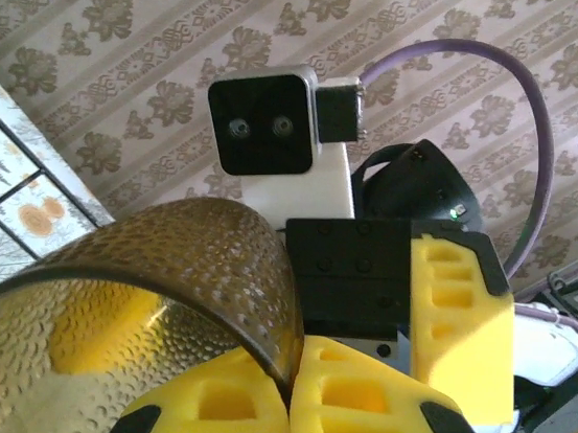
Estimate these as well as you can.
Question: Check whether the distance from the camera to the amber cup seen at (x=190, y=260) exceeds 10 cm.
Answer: No.

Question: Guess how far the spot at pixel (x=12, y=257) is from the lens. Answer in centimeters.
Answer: Looks like 38.3 cm.

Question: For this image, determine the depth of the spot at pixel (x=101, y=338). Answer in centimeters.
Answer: Looks like 11.9 cm.

